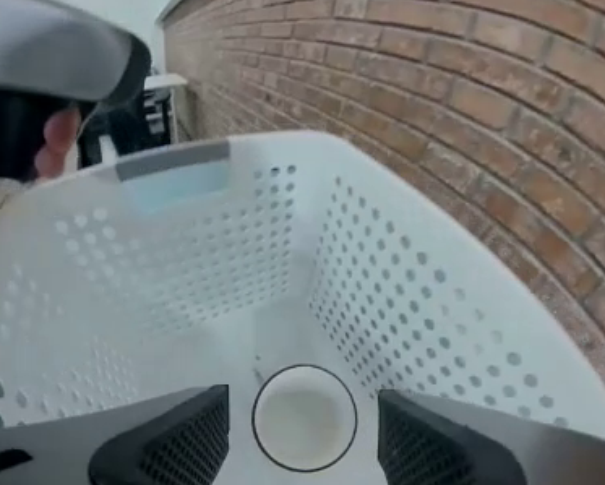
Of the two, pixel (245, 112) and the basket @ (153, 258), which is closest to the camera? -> The basket @ (153, 258).
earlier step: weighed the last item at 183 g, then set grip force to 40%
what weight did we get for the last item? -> 183 g
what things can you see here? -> a white basket, a brick wall, gripper jaws, part of a hand
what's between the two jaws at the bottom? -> a pale circle with a dark rim
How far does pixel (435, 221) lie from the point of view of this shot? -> 0.130 m.
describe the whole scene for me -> the camera is looking into a white plastic basket full of small holes, with a brick wall along the right side. two dark gripper jaws come in at the bottom with a pale, dark-rimmed circle between them. at the upper left, some fingers are visible by a grey and black device.
